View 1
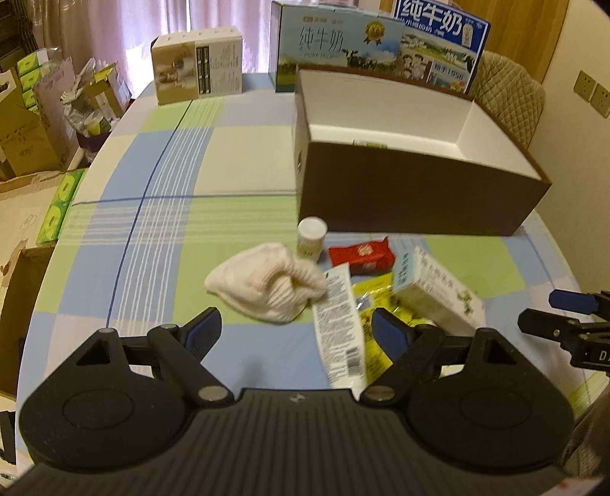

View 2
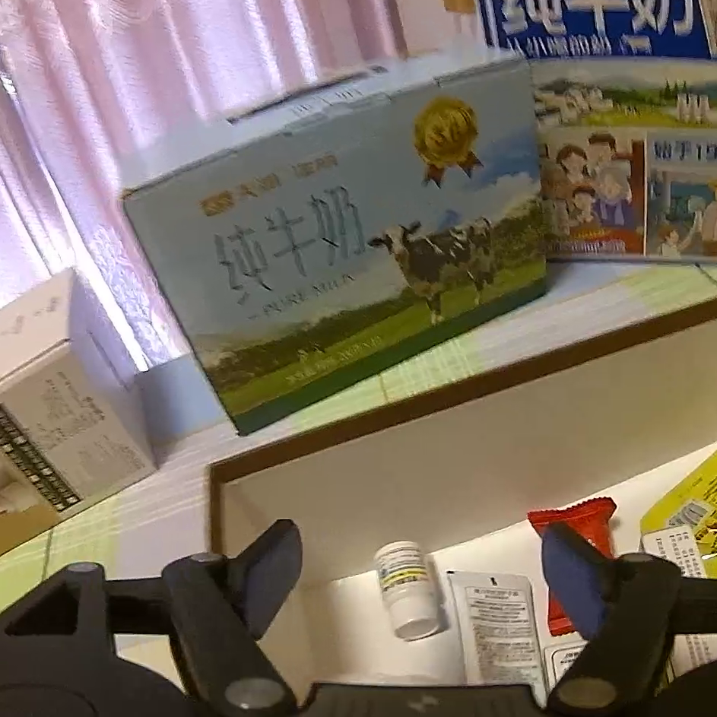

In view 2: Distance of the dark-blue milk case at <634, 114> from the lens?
38.2 centimetres.

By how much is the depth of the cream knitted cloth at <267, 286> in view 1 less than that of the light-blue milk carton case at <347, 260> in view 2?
13.1 centimetres.

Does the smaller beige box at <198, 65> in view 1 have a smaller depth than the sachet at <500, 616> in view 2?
Nope.

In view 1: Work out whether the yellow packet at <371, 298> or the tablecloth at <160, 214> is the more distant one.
The tablecloth.

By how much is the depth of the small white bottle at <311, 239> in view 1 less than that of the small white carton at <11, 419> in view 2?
4.4 centimetres.

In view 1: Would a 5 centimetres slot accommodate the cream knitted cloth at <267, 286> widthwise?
Nope.

